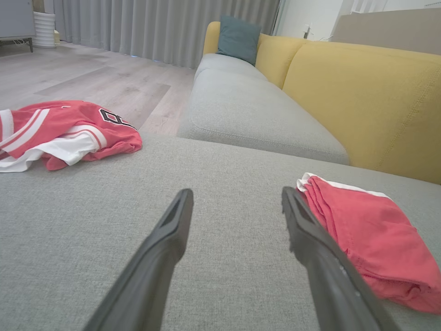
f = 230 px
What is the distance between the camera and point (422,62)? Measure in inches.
Close to 23.4 inches.
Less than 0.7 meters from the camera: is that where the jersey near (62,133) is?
Yep
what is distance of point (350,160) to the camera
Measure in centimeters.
The camera is 77.2 centimeters from point (350,160).
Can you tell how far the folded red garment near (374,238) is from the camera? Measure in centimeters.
It's roughly 23.8 centimeters from the lens.
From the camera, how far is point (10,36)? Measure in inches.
Looks like 84.4 inches.
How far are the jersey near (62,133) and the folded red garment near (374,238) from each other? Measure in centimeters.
44.6 centimeters or so.
